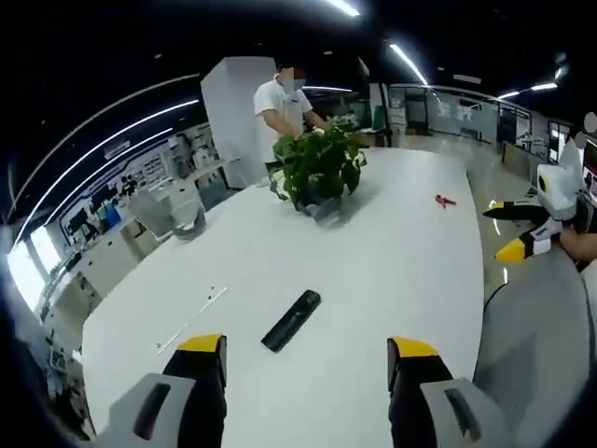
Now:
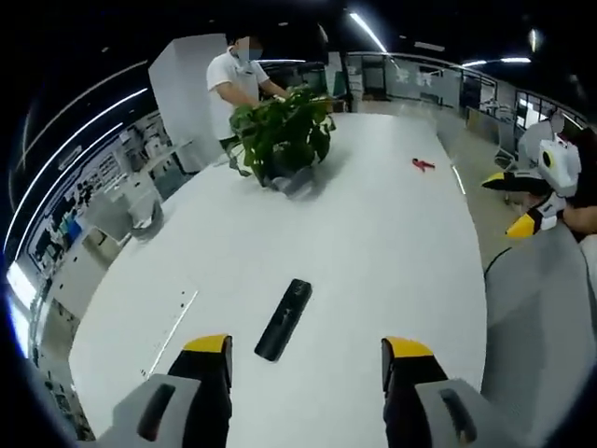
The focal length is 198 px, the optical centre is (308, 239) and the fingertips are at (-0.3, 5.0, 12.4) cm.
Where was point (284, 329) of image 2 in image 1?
[291, 327]
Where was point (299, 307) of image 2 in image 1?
[308, 311]
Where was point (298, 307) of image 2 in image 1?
[307, 311]
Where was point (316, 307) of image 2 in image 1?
[323, 313]
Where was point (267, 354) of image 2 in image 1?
[272, 344]
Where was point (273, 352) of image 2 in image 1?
[278, 344]
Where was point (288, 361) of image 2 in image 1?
[289, 354]
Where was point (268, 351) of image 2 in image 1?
[273, 342]
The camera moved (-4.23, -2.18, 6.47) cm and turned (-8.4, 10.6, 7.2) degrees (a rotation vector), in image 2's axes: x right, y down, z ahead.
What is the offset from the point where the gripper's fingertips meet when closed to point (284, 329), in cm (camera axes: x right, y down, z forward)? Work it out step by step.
Same point in image 1: (291, 327)
Lens distortion: small
Without the rotation = (291, 327) rotated by (8.4, -10.6, -7.2) degrees = (264, 300)
Parallax in y = 300 - 329 = -29 px
Pixels from centre = 300 - 239 = 61 px
Depth = (focal length * move down - pixels from centre * move ahead) / parallax = (198 * (-2.18) - 61 * 6.47) / (-29) = (-431.64 - 394.67) / (-29) = -826.31 / (-29) = 28.5 cm
Right of the camera: about -3.8 cm
Down from the camera: about 14.0 cm
Offset = (right, down, depth) - fingertips = (-3.8, 14.0, 28.5) - (-0.3, 5.0, 12.4) = (-3.5, 9.0, 16.1) cm
Between the fingers? no
